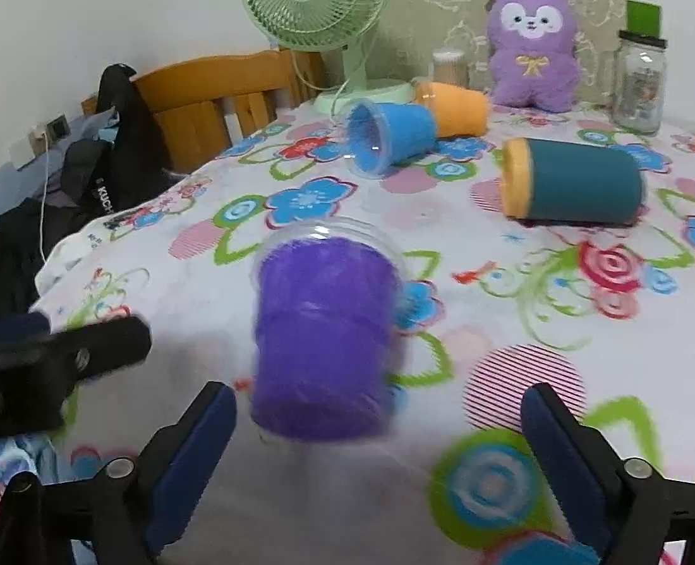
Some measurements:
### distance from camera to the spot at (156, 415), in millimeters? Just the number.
190

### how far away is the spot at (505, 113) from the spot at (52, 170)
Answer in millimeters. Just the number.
1332

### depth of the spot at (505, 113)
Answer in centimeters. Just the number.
47.2

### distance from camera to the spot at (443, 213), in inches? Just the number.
11.6

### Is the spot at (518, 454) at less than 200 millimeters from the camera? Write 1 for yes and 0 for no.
1

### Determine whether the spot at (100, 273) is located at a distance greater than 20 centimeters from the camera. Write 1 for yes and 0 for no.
1

